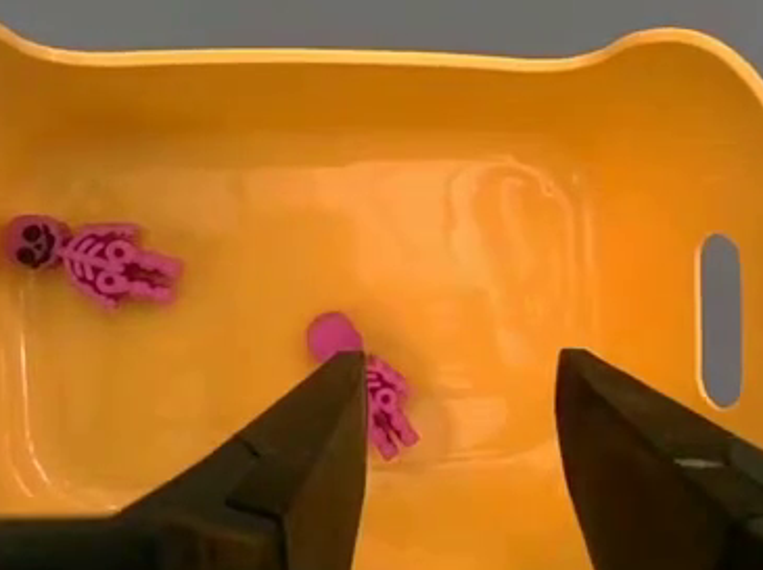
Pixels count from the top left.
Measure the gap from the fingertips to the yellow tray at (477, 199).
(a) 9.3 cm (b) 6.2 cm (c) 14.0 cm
b
